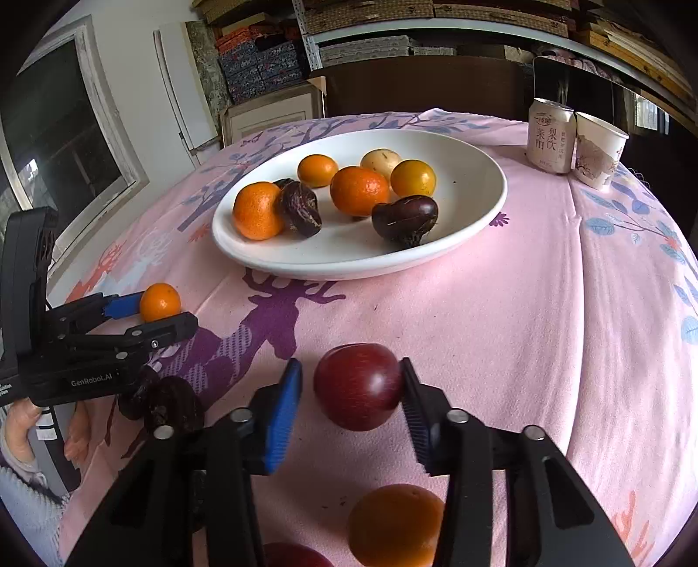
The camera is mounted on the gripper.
Query: Provide the 3D position vector of the glossy round dark red plum in the camera's frame, axes x right, y down, z forward, in mm.
Result: (3, 33, 96)
